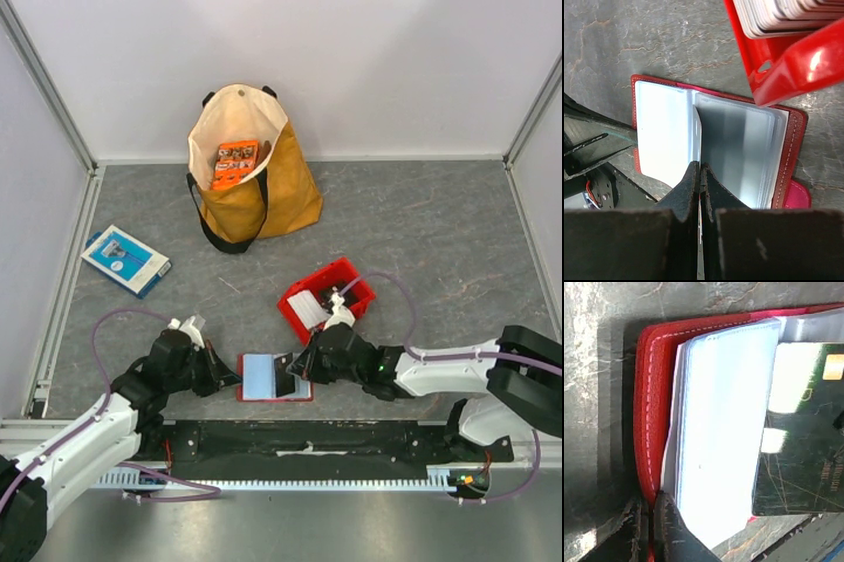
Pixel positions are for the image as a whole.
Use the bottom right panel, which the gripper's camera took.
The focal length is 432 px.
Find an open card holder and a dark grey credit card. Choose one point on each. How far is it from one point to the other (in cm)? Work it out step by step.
Open card holder: pixel (648, 391), depth ≈ 12.5 cm
Dark grey credit card: pixel (821, 429), depth ≈ 19.0 cm
Gap in the image plane ≈ 7.6 cm
Depth gap = 19.0 − 12.5 = 6.5 cm
Distance = √(gap in the image plane² + depth gap²) = √(7.6² + 6.5²) = 10.0 cm
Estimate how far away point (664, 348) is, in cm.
12.4
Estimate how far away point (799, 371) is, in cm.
17.7
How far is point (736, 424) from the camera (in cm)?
16.0
